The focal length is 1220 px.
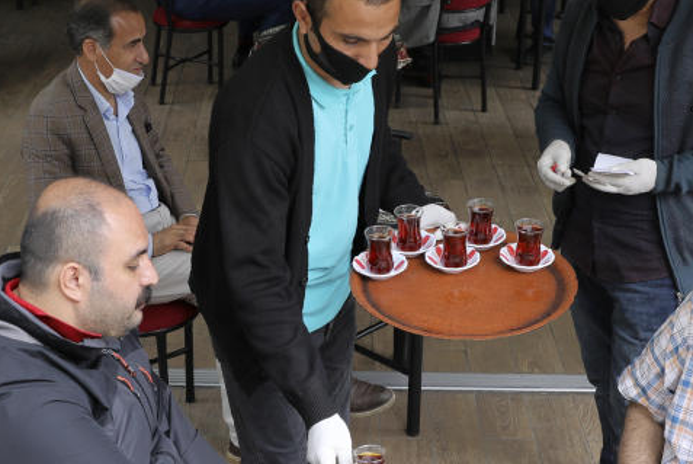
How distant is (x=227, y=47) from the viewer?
867cm

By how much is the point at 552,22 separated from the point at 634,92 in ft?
18.7

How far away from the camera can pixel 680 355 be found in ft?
8.14

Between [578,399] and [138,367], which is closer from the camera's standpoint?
[138,367]

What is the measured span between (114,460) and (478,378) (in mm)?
2484

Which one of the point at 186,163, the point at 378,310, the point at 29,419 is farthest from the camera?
the point at 186,163

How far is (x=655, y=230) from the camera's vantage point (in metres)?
3.19

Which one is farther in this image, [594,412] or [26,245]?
[594,412]

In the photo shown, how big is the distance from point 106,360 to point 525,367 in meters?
2.47

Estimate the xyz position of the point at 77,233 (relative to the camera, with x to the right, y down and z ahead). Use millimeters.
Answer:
(-464, 4, 2191)

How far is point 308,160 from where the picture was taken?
2.60 metres

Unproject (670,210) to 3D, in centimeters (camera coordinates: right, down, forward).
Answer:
(85, -6, 316)

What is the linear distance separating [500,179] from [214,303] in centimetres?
372

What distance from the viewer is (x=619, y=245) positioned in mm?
3224

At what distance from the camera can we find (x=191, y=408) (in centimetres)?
431

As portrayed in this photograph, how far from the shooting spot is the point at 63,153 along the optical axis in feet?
12.9

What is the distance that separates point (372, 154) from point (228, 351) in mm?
568

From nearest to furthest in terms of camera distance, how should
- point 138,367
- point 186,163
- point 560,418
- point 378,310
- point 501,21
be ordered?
1. point 138,367
2. point 378,310
3. point 560,418
4. point 186,163
5. point 501,21

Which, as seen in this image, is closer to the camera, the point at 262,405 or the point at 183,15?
the point at 262,405

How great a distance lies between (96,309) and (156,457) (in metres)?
0.37

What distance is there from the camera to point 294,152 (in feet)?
8.47

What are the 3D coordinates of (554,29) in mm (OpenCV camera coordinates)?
(1521, -1483, 8886)

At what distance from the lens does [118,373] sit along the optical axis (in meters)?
2.38
